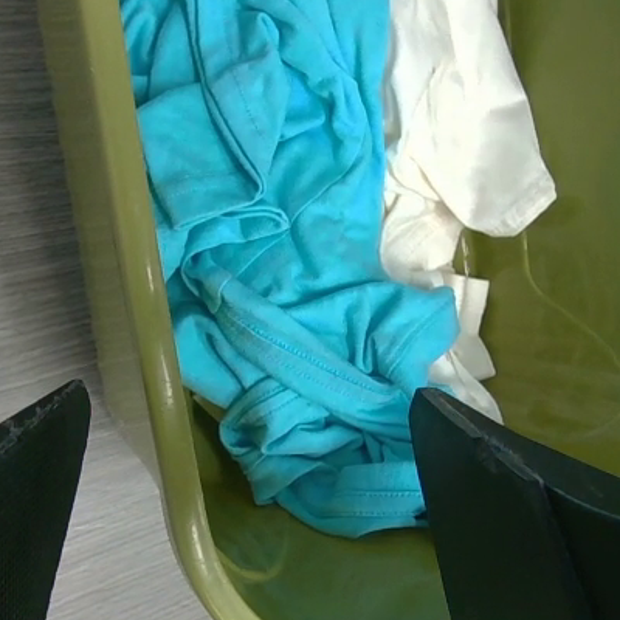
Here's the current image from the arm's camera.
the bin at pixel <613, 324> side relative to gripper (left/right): right
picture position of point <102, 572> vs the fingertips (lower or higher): lower
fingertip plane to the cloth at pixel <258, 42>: 0.179 m
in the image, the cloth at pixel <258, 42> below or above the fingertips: above
